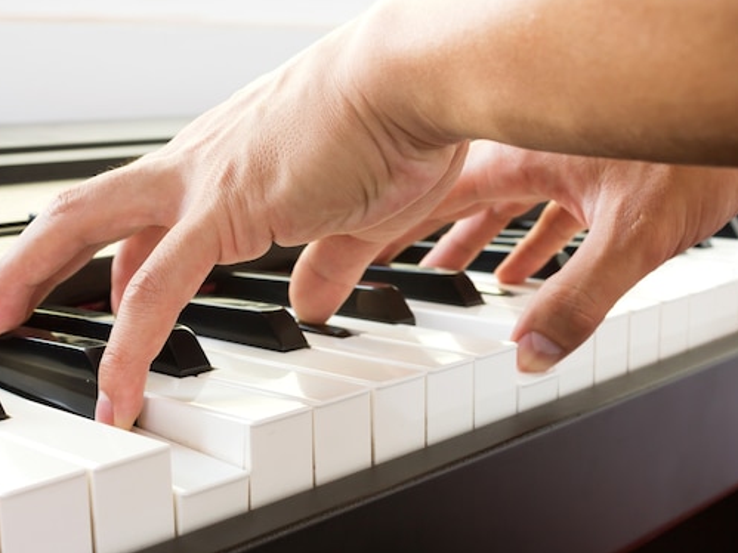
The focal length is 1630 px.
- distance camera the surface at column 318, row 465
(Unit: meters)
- 0.370 m
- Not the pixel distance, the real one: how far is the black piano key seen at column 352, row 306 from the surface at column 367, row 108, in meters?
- 0.119 m
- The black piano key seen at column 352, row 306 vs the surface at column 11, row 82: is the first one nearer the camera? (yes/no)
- Yes
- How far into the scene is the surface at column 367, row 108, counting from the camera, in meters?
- 0.365 m
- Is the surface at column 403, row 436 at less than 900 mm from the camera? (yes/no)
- Yes
